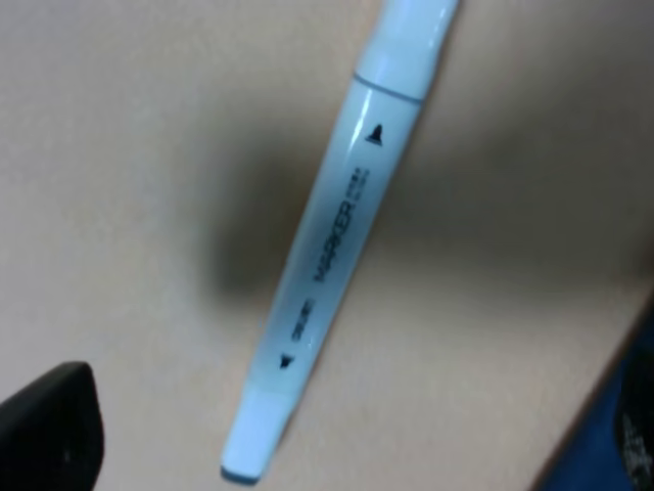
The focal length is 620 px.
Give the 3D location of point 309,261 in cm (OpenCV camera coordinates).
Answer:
(-0.6, 0.3, 14.8)

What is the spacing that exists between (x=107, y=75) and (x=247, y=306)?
6.3 centimetres

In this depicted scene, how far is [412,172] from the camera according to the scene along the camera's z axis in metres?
0.143

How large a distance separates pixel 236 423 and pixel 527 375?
0.080 m

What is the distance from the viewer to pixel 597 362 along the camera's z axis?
0.165m

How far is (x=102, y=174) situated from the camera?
0.467 ft

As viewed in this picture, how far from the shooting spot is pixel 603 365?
165mm

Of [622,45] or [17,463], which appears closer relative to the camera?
[17,463]

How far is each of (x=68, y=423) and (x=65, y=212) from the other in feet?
0.219

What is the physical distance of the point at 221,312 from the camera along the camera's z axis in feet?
0.517

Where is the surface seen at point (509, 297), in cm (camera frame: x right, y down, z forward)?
(4.5, 1.2, 15.7)

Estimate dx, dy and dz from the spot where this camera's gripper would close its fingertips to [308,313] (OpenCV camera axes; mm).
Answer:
(-9, -14, 29)

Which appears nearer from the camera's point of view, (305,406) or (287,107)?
(287,107)

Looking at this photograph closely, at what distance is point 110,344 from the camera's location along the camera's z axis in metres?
0.161

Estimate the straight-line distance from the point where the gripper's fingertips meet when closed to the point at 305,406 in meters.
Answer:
0.049

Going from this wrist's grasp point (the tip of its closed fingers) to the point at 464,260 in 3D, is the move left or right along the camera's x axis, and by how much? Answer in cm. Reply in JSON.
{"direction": "right", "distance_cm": 2.9}

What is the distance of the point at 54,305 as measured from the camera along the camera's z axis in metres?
0.156

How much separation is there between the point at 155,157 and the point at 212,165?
13 mm

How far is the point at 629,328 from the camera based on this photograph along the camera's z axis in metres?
0.161

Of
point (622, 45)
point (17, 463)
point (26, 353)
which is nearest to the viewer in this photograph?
point (17, 463)

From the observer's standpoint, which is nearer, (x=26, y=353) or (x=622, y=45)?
(x=622, y=45)

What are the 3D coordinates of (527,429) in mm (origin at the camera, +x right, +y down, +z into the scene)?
(54, 50, 174)

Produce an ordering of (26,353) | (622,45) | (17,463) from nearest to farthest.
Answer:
1. (17,463)
2. (622,45)
3. (26,353)

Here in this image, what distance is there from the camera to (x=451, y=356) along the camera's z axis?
0.537 feet

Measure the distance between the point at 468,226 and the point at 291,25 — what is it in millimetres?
61

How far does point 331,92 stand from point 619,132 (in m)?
0.065

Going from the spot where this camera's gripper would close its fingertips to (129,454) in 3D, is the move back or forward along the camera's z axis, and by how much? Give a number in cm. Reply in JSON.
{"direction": "back", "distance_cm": 2.2}
